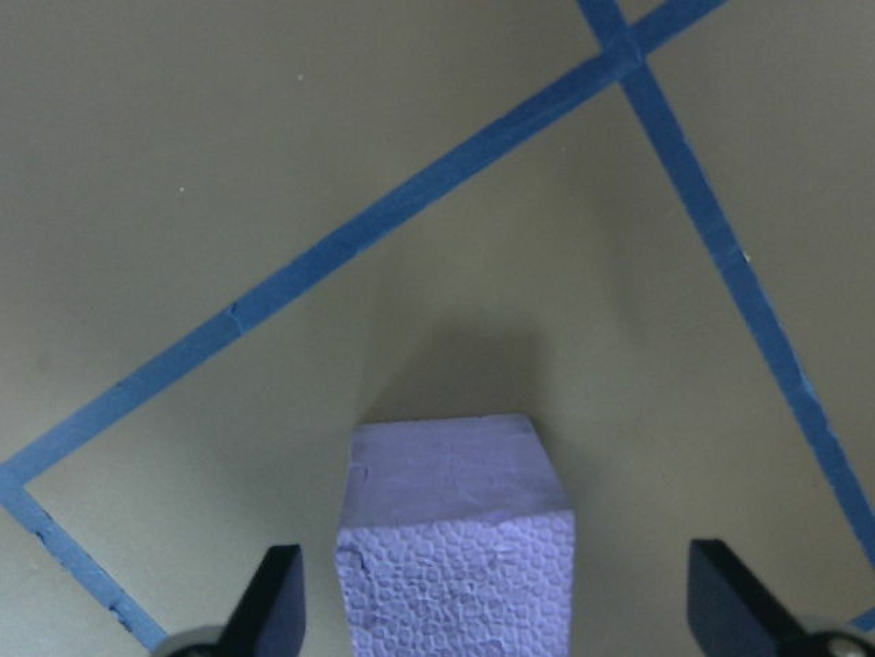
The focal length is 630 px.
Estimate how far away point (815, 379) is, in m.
0.220
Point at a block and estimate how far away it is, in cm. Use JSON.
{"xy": [454, 555], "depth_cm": 15.5}
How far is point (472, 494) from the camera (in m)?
0.165
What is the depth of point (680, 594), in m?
0.240
